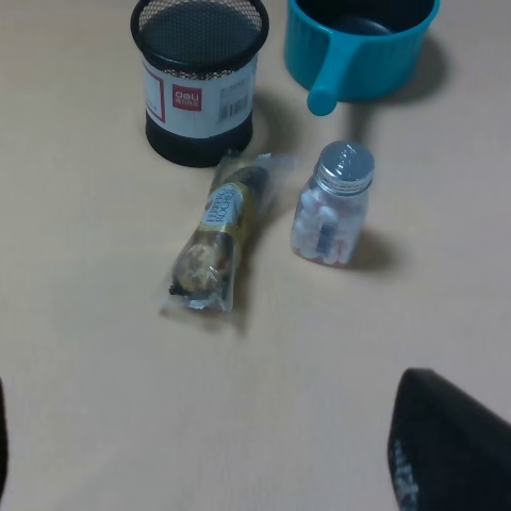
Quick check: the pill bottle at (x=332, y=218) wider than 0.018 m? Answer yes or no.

yes

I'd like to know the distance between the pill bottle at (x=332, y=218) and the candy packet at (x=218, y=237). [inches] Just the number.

2.7

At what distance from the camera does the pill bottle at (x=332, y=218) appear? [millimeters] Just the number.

386

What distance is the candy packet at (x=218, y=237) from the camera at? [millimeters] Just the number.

396

